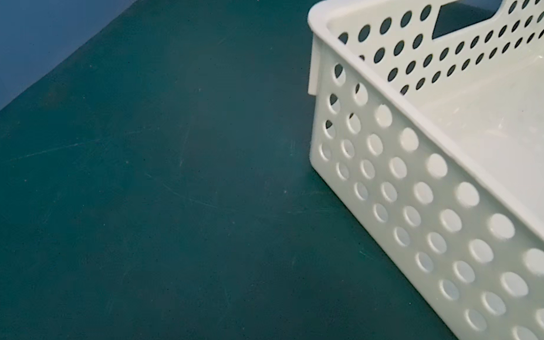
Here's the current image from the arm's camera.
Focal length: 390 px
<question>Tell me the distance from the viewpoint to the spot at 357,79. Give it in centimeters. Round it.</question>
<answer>The spot at 357,79 sits about 16 centimeters away.</answer>
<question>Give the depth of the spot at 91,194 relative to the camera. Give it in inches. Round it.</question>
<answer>About 8 inches.</answer>
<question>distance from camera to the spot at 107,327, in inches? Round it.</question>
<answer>The depth is 7 inches.</answer>
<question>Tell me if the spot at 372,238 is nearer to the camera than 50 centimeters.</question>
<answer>Yep.</answer>
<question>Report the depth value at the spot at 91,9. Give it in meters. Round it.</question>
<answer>The spot at 91,9 sits about 0.35 meters away.</answer>
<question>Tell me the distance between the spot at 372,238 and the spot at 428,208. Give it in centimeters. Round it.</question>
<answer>About 5 centimeters, straight-line.</answer>
